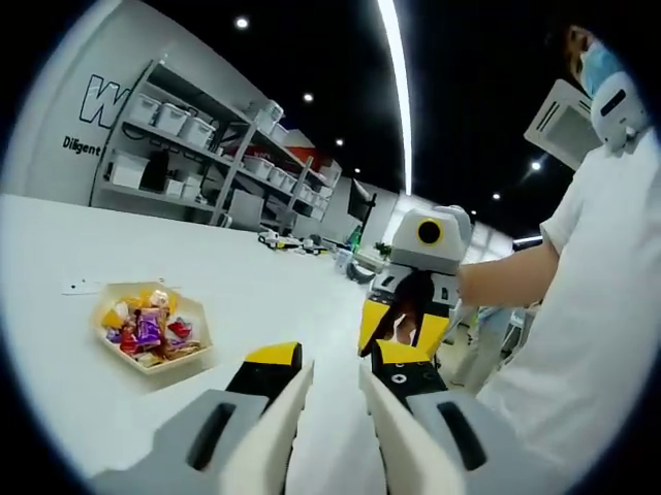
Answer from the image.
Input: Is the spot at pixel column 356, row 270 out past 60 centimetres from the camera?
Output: Yes
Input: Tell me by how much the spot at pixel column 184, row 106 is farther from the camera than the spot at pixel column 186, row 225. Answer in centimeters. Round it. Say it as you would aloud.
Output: Seventy-nine centimetres
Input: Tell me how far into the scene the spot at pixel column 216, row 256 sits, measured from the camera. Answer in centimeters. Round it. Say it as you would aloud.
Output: Sixty-nine centimetres
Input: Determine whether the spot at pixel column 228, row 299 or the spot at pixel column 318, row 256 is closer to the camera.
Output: The spot at pixel column 228, row 299
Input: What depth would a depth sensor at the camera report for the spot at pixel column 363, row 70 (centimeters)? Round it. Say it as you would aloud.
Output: Two hundred two centimetres
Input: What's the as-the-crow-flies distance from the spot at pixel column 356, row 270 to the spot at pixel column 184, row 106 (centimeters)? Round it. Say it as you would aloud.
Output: Two hundred sixty centimetres
